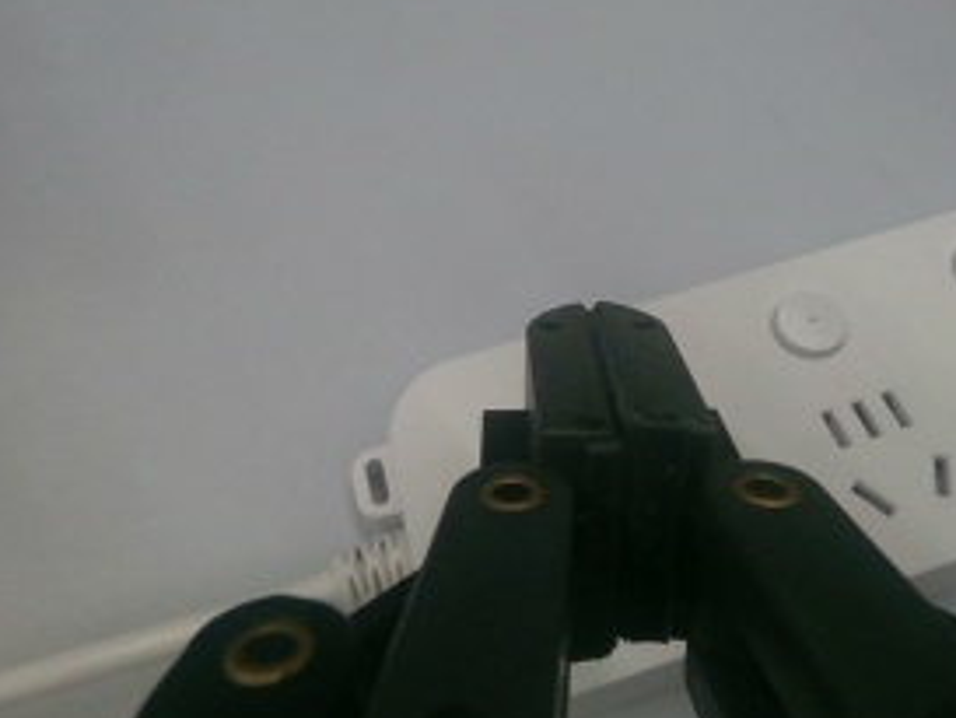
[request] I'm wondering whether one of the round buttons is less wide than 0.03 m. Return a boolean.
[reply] True
